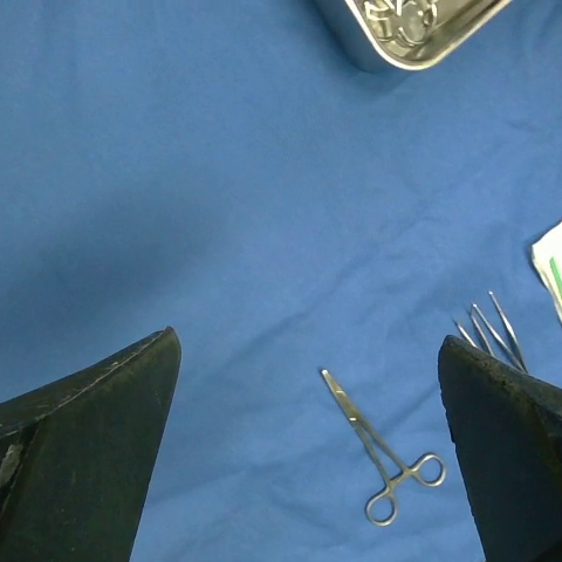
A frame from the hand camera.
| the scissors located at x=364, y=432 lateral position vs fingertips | Right 3.9 cm |
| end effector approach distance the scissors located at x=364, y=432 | 4.6 cm |
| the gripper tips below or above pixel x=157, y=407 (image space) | Above |
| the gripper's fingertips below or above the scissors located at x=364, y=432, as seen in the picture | Above |
